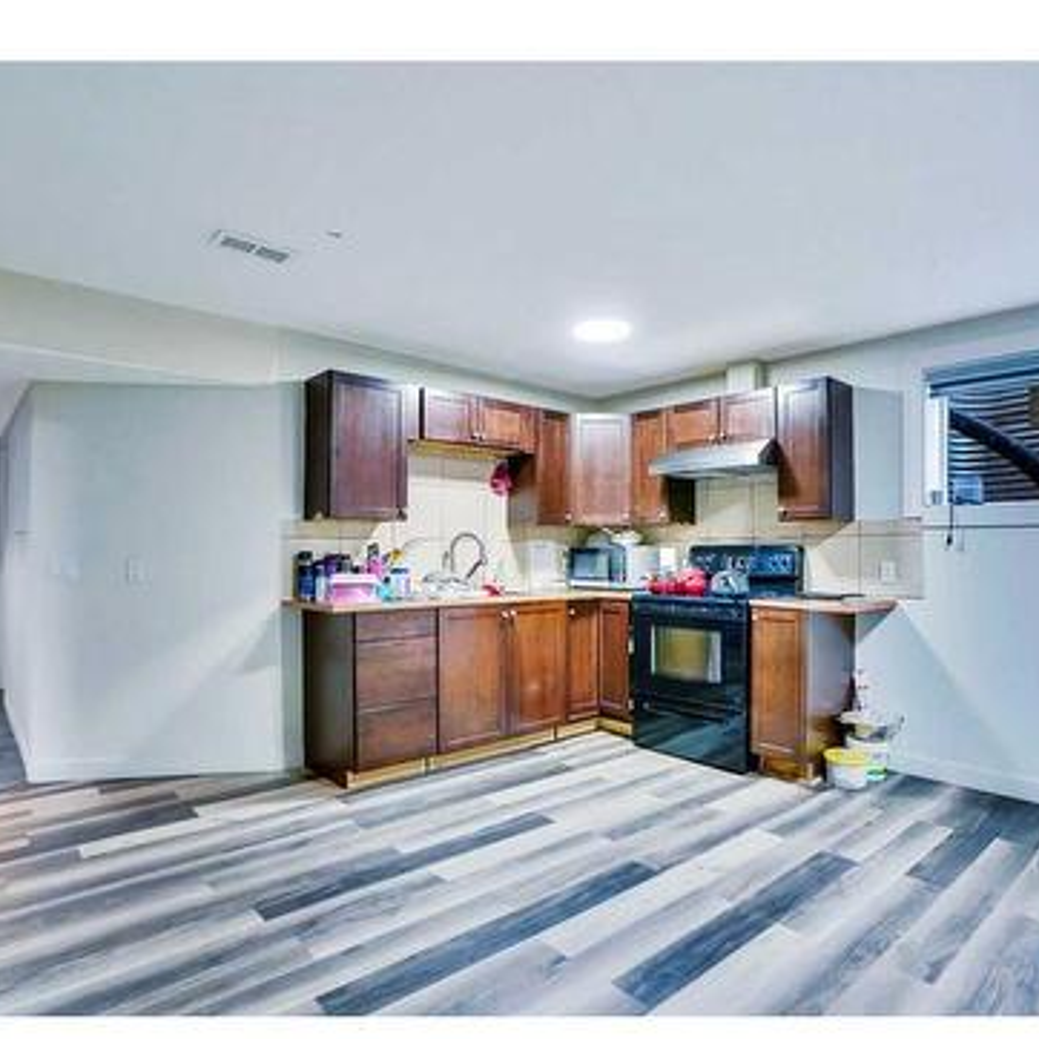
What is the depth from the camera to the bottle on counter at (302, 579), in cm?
391.2
